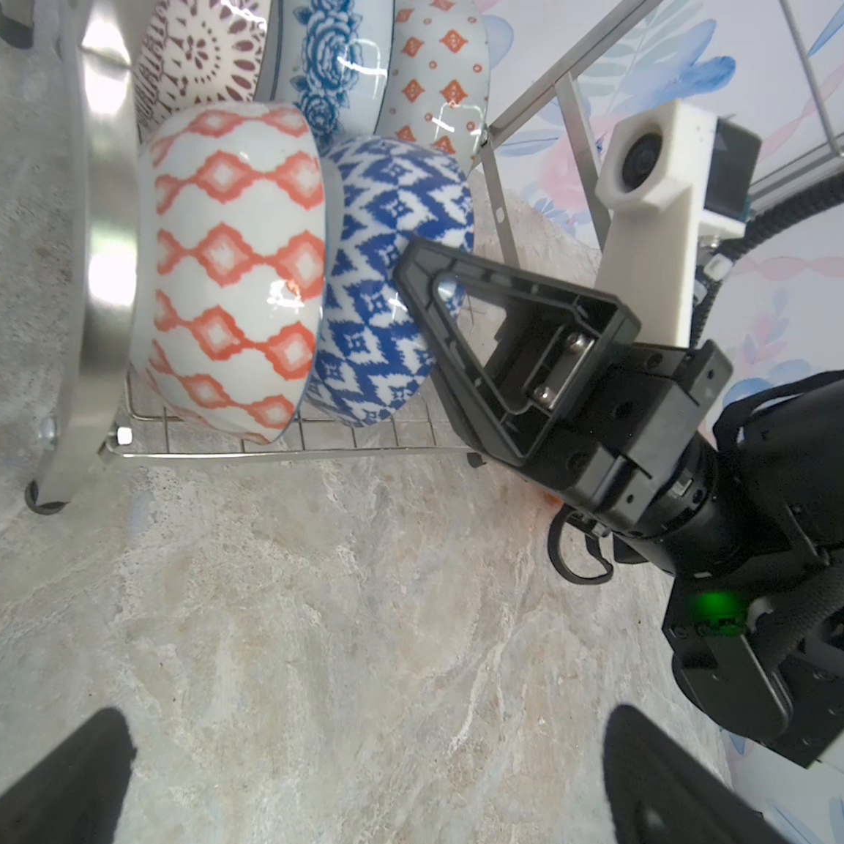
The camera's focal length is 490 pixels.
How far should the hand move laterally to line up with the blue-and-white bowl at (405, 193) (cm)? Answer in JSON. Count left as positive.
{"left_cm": -1.3}
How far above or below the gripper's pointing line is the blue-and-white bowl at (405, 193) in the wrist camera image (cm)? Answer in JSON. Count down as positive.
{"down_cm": -8.5}
